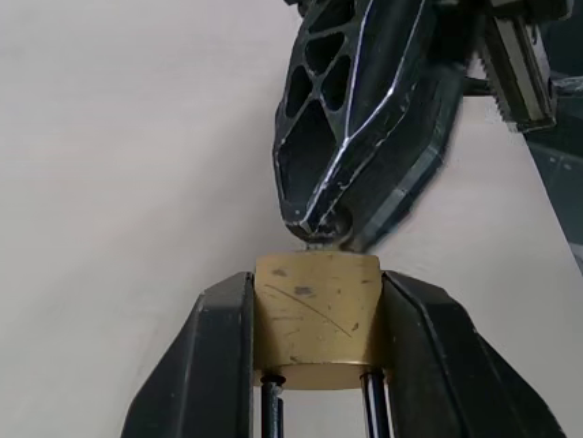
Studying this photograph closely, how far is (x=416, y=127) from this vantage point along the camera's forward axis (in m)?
0.102

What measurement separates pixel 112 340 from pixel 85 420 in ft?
0.107

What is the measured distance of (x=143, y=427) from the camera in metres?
0.061

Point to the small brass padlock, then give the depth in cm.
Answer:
[319,334], 8.5 cm

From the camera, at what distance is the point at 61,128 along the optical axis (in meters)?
0.278

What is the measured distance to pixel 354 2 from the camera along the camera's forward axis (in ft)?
0.345

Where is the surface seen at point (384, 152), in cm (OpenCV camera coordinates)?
(1.6, -1.2, 9.7)

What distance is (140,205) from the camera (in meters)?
0.250

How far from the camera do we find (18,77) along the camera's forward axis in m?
0.302

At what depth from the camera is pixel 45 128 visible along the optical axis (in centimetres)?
27.7

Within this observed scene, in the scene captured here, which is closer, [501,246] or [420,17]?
[420,17]

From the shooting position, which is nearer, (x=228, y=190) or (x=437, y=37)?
(x=437, y=37)

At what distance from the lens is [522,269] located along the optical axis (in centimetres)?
24.6

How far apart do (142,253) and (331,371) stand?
6.39 inches

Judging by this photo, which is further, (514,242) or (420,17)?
(514,242)

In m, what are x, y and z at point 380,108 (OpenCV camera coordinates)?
(0.015, -0.019, 0.094)

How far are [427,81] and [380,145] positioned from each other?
1.8 cm

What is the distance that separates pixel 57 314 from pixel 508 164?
0.233 metres
